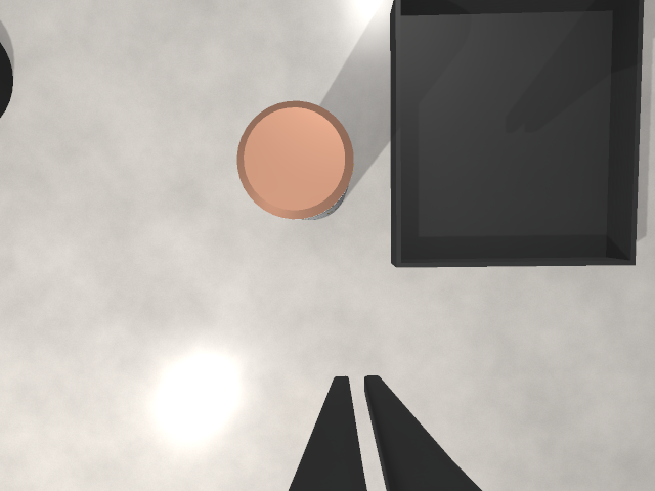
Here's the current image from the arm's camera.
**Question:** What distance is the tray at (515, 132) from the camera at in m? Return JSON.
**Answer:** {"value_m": 0.307}

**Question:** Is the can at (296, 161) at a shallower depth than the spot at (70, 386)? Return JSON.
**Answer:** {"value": true}

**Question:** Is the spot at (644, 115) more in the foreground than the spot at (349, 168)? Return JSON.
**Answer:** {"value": false}

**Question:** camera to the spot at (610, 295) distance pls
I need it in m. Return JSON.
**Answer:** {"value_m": 0.316}

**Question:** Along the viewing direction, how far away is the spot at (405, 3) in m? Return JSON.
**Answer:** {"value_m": 0.286}

